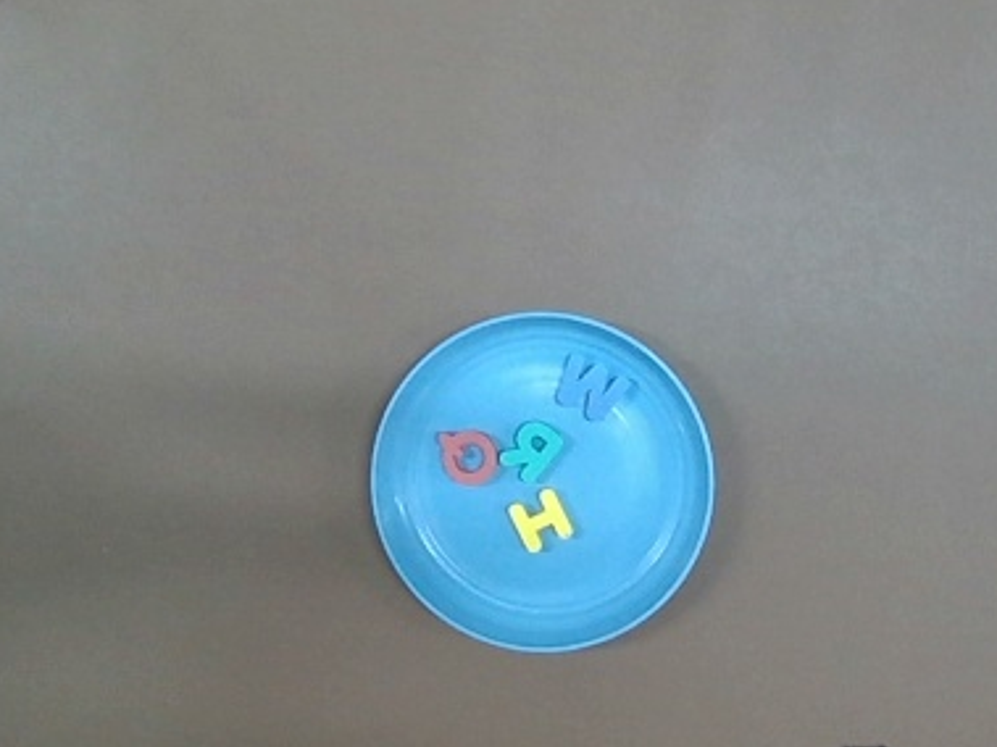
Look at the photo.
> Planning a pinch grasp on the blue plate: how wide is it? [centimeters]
19.8cm.
